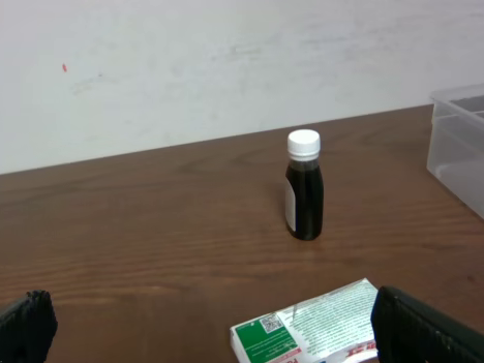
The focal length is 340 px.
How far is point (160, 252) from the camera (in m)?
0.377
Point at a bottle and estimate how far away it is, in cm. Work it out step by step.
Location: (304, 191)
Opposite edges: (285, 184), (322, 184)
Size in pixels = 322 - 285 = 37 px
True size ≈ 3.5 cm
Distance from the camera = focal length · true size / size in pixels = 340 · 3.5 / 37 = 32.2 cm
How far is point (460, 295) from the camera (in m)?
0.275
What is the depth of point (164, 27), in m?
0.516
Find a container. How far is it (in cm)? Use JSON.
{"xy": [482, 140], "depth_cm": 32.7}
